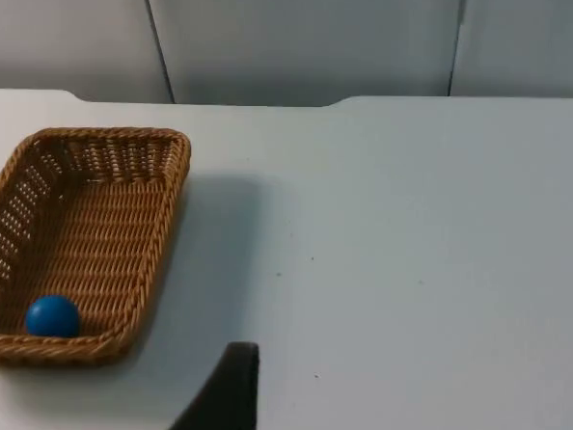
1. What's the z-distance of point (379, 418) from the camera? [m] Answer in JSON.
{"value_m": 0.451}
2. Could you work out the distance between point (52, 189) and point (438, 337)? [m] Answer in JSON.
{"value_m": 0.448}
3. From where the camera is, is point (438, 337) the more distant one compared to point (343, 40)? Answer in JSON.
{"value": false}
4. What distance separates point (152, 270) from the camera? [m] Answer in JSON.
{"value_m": 0.511}
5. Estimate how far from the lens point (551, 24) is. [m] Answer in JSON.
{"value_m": 0.729}
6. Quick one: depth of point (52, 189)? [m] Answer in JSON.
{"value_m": 0.668}
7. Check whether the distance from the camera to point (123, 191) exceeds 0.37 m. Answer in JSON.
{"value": true}
